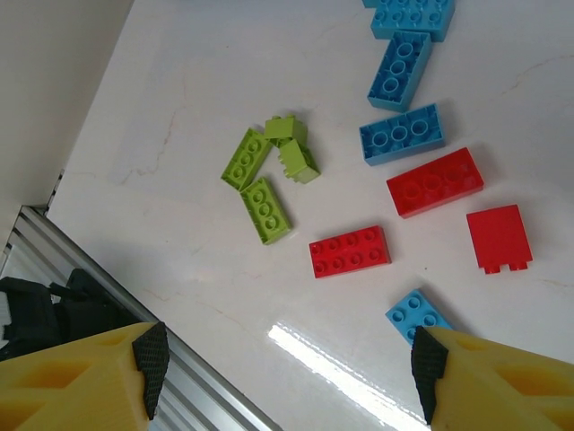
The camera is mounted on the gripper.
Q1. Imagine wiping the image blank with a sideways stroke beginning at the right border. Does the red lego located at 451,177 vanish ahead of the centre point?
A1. yes

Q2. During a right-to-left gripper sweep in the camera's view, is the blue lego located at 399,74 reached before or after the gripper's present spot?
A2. before

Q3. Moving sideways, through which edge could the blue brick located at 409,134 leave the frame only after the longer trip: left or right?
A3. left

